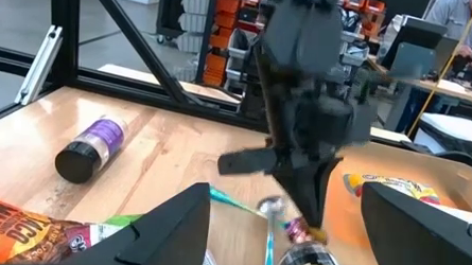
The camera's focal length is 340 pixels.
1. If the end effector travels 0.5 metres straight along where it's pointed, does it stop short of the metal spoon at (x=269, y=207)?
nope
